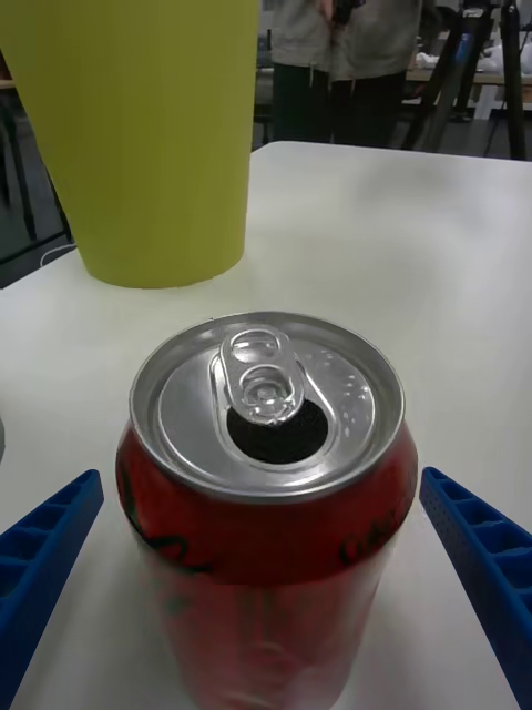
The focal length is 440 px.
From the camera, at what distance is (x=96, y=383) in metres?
0.284

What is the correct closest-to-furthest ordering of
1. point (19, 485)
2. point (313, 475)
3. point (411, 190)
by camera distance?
point (313, 475)
point (19, 485)
point (411, 190)

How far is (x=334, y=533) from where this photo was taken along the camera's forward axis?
0.080 m

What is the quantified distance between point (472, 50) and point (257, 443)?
4.324 ft

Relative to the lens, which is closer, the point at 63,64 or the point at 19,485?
the point at 19,485

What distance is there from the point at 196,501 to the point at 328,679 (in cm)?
9.2

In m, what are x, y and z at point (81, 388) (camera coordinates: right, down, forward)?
(-0.118, 0.020, 0.281)

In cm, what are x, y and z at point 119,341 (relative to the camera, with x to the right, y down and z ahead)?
(-10.8, -1.2, 32.2)

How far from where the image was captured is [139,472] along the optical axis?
0.086 m

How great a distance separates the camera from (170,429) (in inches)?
3.46

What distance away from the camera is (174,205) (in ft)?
1.123

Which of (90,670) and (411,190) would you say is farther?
(411,190)

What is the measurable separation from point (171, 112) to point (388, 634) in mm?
325

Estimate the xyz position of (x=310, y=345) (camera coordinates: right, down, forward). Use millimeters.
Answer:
(12, -3, 109)

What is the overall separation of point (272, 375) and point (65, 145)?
0.991 ft

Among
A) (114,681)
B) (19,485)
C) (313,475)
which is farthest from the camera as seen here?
(19,485)

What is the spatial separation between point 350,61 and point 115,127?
1.315m

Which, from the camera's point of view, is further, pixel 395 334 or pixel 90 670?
pixel 395 334

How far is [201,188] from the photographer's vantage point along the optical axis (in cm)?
34.5

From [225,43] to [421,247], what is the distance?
0.269 metres

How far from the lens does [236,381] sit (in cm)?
9.4

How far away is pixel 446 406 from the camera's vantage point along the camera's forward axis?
0.267 meters

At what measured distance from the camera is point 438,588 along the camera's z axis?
0.594 ft
